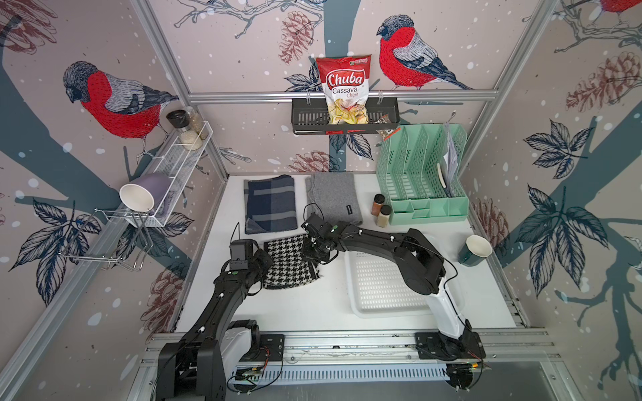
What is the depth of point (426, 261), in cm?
56.0
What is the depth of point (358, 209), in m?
1.04
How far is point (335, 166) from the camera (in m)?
1.26
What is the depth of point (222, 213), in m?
1.09
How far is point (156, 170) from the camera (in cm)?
75.0
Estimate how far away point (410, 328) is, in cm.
78.9
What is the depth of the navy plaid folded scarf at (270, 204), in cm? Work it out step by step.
Physical size ≈ 22.9 cm
Edge pixels: (244, 206), (295, 202)
Apparent size = √((295 - 244)² + (206 - 202)²) = 51 px
Focal length ≈ 240 px
Distance from the camera = focal length · physical size / apparent size = 240 · 22.9 / 51 = 107.8 cm
